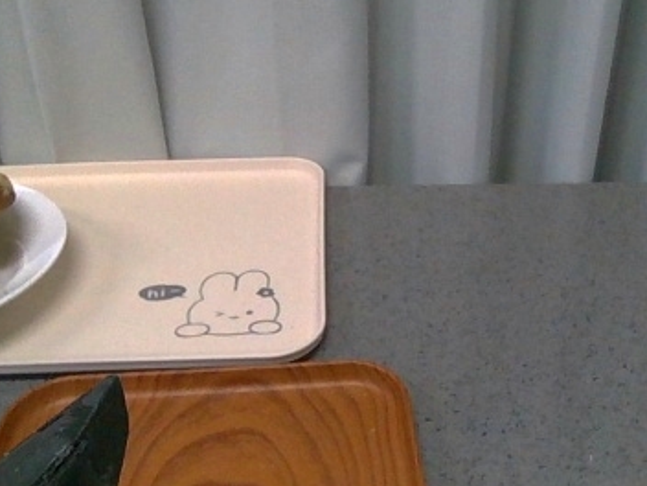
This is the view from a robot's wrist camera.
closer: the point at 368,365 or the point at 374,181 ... point at 368,365
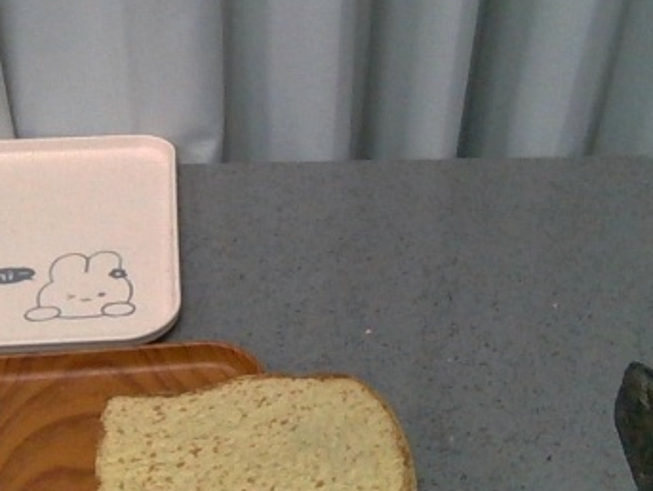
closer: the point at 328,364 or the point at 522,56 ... point at 328,364
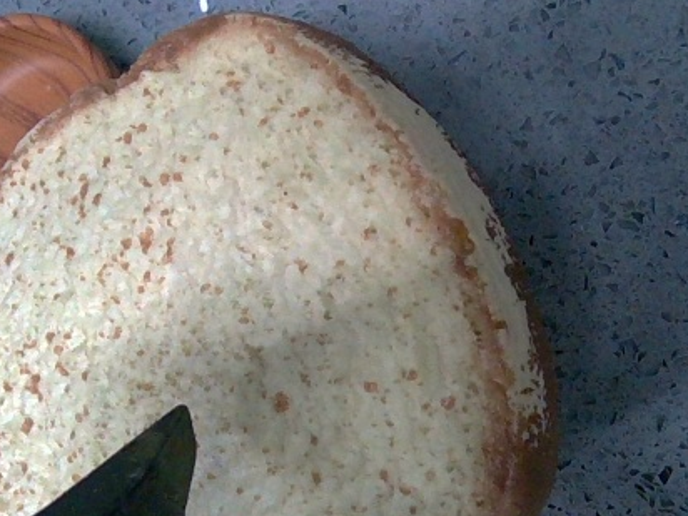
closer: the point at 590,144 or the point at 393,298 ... point at 393,298
